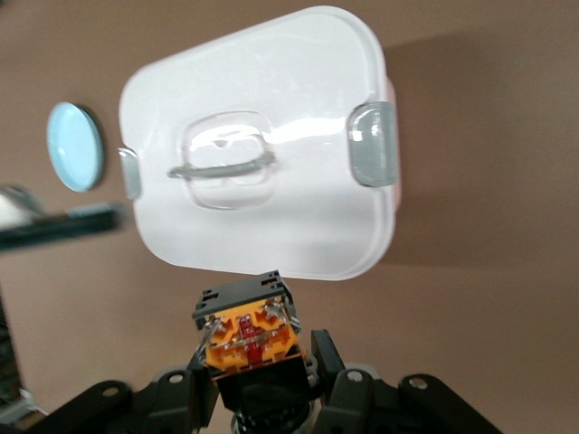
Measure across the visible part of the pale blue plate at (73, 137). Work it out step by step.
True span: about 18.4 cm
Edge pixels: (69, 103), (80, 191)
Span in pixels = sqrt((80 - 69)^2 + (191 - 103)^2) = 89 px
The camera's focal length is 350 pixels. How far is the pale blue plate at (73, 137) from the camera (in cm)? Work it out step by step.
Depth = focal length * true span / span in pixels = 350 * 18.4 / 89 = 72.4 cm
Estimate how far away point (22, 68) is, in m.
0.825
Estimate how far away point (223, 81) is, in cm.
34.2
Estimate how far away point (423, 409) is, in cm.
9.6
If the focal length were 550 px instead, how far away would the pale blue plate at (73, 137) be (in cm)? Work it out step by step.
Depth = focal length * true span / span in pixels = 550 * 18.4 / 89 = 113.7 cm
